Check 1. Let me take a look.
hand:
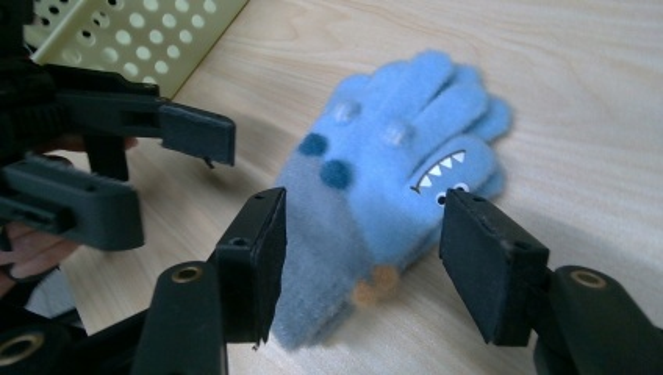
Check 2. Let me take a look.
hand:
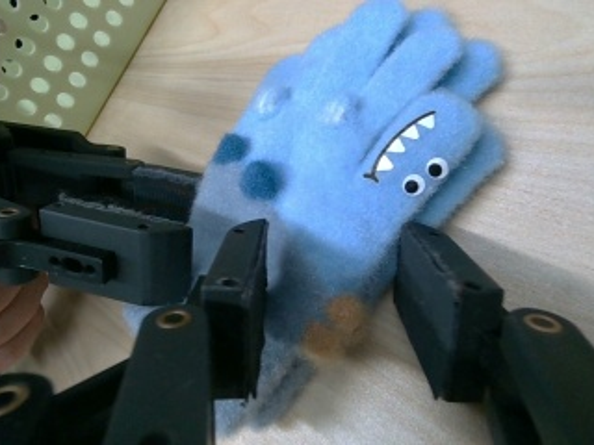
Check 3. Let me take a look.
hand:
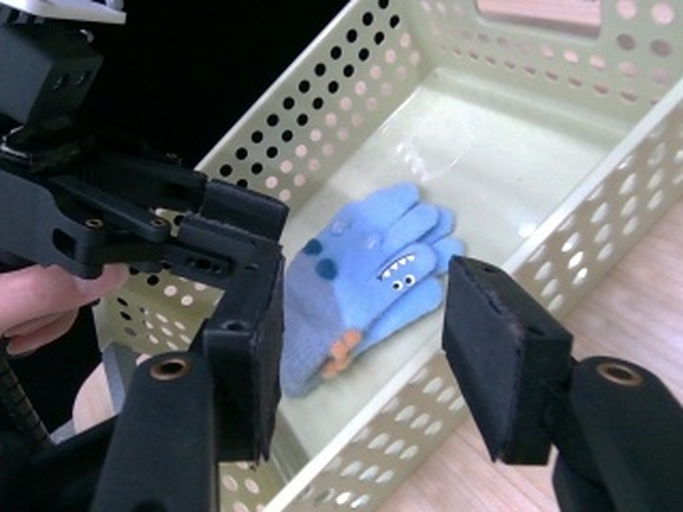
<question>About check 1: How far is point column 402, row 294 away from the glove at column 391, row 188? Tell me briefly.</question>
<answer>It's about 42 millimetres.</answer>
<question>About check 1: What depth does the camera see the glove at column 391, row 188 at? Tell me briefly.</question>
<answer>Approximately 133 millimetres.</answer>
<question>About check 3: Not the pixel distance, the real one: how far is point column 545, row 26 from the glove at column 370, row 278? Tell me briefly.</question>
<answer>They're about 164 millimetres apart.</answer>
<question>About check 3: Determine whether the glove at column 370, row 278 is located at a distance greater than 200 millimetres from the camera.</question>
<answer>yes</answer>
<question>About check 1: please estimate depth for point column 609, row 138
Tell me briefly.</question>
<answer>121 millimetres or so.</answer>
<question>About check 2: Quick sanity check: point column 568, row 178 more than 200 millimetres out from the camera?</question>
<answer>no</answer>
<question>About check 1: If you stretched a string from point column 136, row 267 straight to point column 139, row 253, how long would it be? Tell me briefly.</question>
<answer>Around 9 millimetres.</answer>
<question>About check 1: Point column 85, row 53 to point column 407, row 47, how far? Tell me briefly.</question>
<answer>About 205 millimetres apart.</answer>
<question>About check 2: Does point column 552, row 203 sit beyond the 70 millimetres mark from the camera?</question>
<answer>yes</answer>
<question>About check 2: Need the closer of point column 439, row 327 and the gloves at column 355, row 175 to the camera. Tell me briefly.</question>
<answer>Point column 439, row 327 sits closer.</answer>
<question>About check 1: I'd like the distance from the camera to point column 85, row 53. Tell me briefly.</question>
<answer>It's roughly 220 millimetres from the lens.</answer>
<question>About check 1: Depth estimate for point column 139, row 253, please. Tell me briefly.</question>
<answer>It's about 220 millimetres away.</answer>
